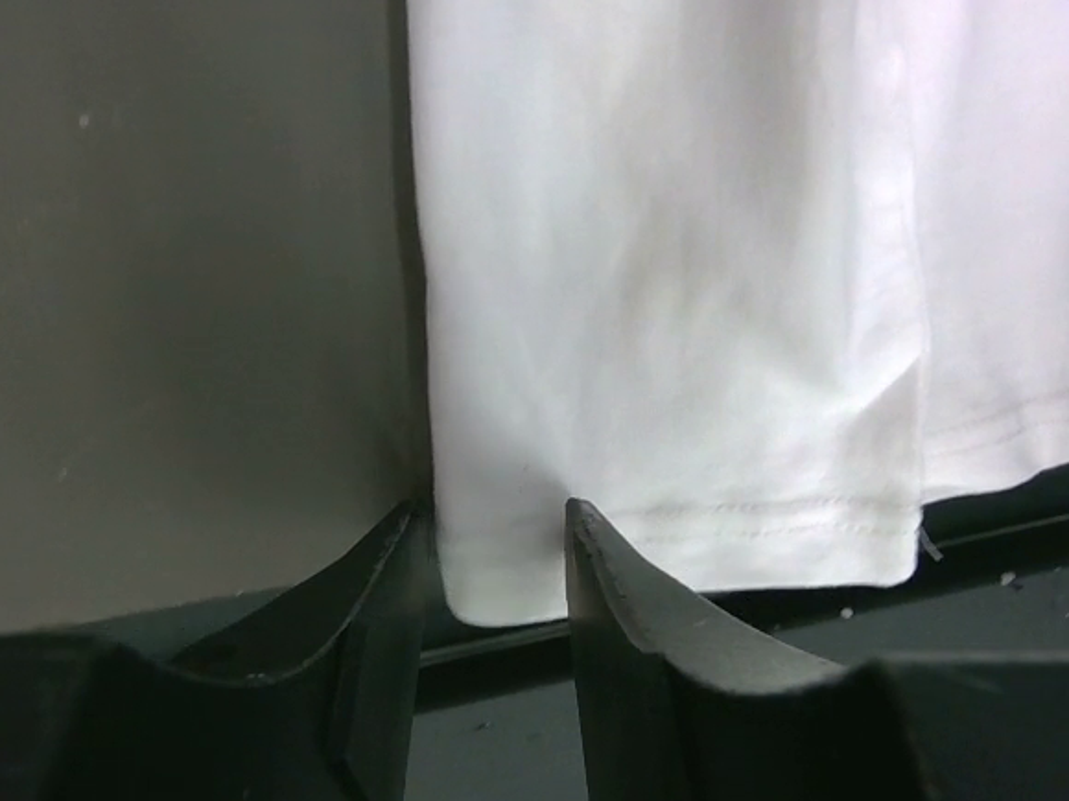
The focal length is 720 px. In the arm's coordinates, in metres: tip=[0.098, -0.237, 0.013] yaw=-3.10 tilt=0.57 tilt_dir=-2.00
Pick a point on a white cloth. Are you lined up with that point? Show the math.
White cloth: at (747, 238)
Where the gripper would land: (493, 517)
Offset right in the image ~ 0.046 m
Offset up in the image ~ 0.055 m
Image right, in the arm's axes = (cos(yaw), sin(yaw)) = (cos(-3.10), sin(-3.10)) = (-0.999, -0.042)
Image up, in the arm's axes = (-sin(yaw), cos(yaw)) = (0.042, -0.999)
Move = offset right * image right + offset up * image up = 0.046 * (-0.999, -0.042) + 0.055 * (0.042, -0.999) = (-0.044, -0.057) m
Target = tip + move = (0.098, -0.237) + (-0.044, -0.057) = (0.054, -0.294) m
Length of the move = sqrt((-0.044)**2 + (-0.057)**2) = 0.072 m
Lined up (within 0.02 m)? 0.072 >= 0.02, so no
